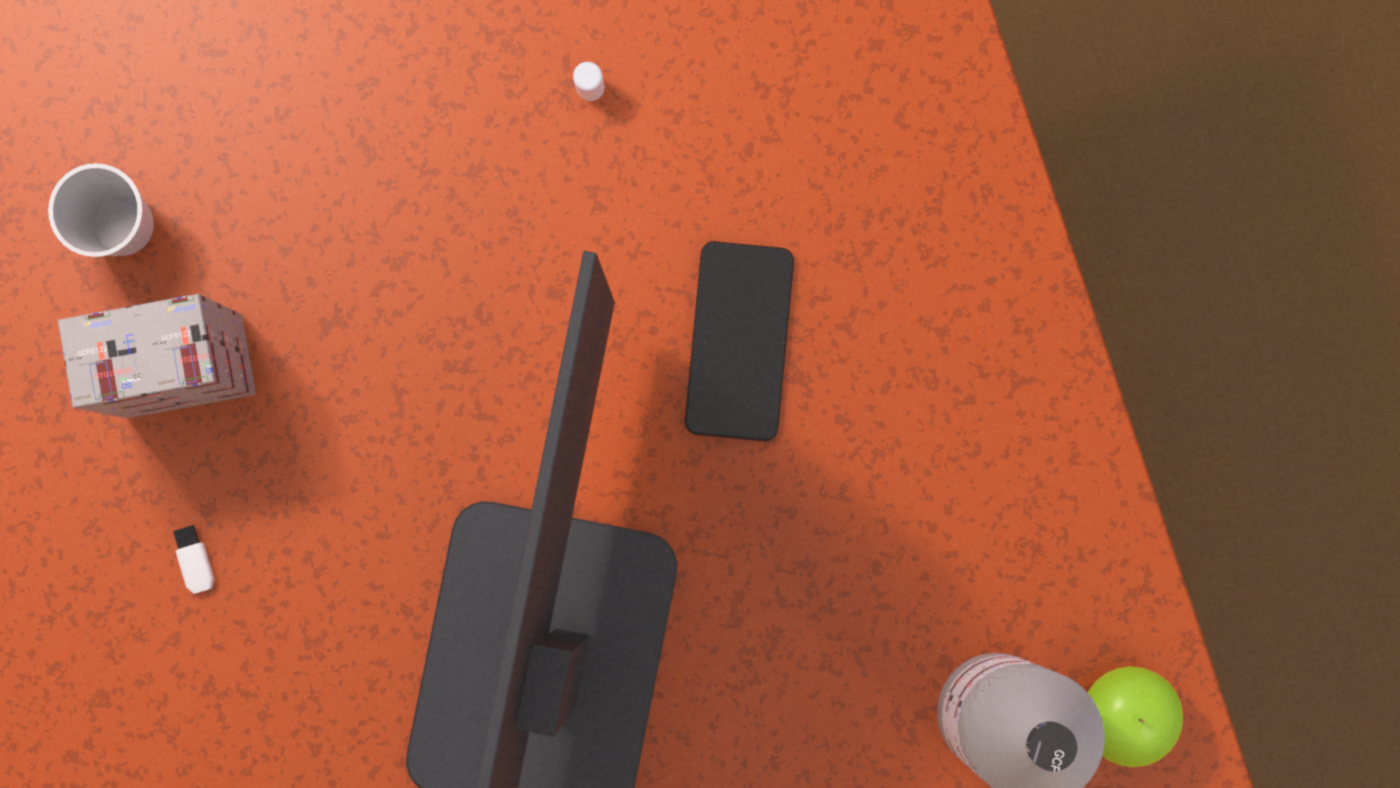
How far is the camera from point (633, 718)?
1.912 metres

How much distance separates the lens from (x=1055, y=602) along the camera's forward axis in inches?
75.83

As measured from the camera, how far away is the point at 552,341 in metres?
1.937

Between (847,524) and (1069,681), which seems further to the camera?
(847,524)

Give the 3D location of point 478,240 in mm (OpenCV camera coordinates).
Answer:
(-166, -115, 1941)

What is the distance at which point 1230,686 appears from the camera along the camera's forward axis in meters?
2.806

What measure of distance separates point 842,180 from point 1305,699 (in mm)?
1133

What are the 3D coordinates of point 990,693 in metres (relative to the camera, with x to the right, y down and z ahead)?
(0.189, 0.195, 1.688)

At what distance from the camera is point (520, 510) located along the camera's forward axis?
192.0 cm

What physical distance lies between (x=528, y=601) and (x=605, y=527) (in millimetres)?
379

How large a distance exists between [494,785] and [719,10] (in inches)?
26.21

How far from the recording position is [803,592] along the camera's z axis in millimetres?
1927

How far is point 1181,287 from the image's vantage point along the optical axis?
2.829m

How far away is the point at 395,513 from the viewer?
1.930m

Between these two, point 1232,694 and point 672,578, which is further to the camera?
point 1232,694

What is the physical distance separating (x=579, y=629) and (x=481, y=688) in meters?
0.084

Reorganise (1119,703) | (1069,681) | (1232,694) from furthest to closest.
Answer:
(1232,694) > (1119,703) > (1069,681)
